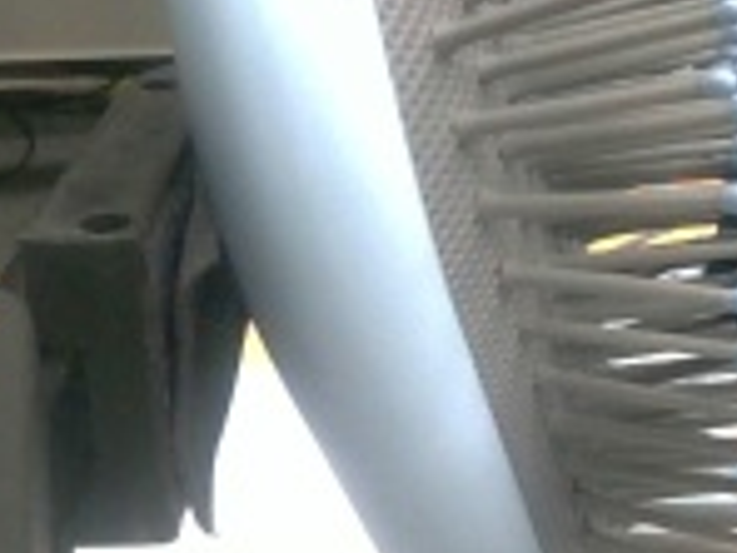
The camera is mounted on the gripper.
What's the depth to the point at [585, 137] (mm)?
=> Close to 89 mm.
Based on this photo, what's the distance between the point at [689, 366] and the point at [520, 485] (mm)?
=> That's roughly 18 mm.
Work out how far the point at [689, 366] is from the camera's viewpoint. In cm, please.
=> About 9.2 cm from the camera.
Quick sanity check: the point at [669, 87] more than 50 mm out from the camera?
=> yes
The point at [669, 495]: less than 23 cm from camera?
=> yes
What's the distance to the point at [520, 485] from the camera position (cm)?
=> The point at [520, 485] sits about 9.0 cm away.
